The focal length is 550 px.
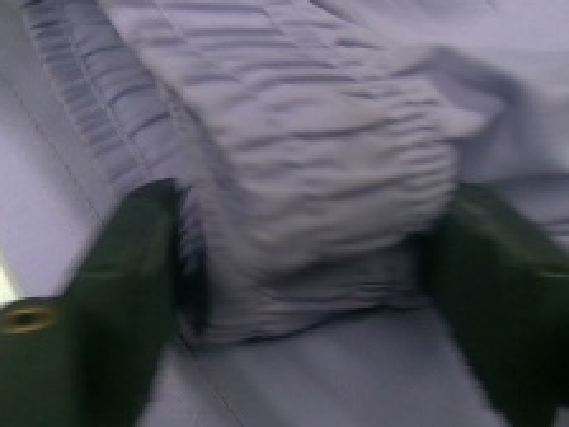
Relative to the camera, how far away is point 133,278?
70 mm

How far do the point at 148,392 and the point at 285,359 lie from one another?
0.093 feet

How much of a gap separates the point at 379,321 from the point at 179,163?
4.9cm

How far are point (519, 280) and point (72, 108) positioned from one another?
9.8cm

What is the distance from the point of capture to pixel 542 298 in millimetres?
70

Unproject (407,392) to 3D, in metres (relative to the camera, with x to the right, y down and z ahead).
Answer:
(0.021, 0.031, 0.096)

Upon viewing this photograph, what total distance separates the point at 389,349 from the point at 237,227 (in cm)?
3.7

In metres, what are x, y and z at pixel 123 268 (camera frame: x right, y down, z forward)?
(-0.021, 0.007, 0.070)

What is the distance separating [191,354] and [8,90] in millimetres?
85

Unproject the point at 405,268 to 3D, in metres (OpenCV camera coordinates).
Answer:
(0.020, 0.009, 0.095)

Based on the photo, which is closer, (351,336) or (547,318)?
(547,318)

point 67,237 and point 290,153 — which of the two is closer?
point 290,153

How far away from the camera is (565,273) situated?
70 millimetres

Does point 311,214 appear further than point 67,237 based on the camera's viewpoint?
No

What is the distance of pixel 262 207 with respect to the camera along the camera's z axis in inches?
3.14

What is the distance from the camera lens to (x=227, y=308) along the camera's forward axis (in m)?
0.092

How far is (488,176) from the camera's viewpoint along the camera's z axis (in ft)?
0.372

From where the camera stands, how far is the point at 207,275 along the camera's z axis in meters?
0.090

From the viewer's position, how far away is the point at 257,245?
8.3 cm

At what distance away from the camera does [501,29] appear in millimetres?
153

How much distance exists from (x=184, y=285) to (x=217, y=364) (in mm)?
16
